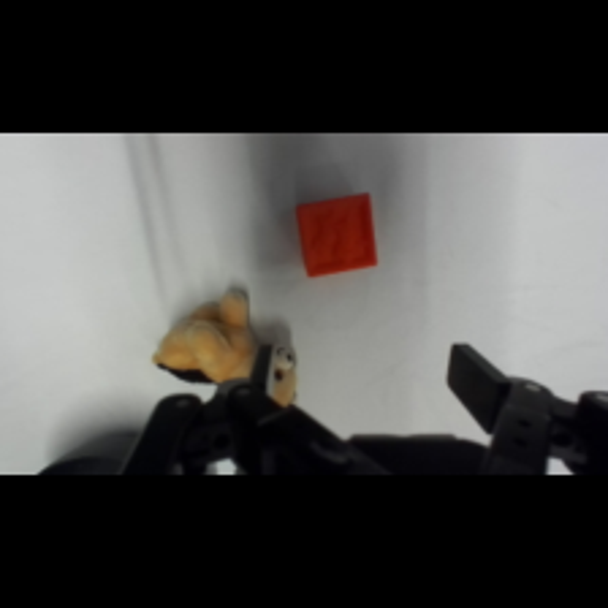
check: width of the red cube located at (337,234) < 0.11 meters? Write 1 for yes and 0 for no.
1
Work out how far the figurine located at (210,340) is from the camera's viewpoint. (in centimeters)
24.7
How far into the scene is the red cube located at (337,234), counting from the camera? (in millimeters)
249
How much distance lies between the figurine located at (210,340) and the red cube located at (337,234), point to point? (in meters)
0.125
